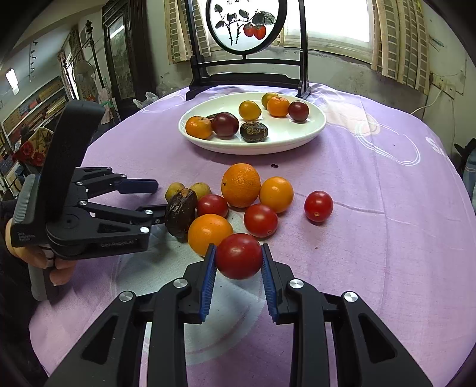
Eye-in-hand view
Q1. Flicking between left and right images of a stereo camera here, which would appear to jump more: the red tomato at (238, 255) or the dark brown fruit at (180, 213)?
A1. the red tomato

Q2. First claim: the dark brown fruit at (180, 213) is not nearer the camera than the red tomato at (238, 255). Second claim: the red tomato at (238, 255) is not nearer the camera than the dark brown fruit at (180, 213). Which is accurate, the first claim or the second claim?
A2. the first claim

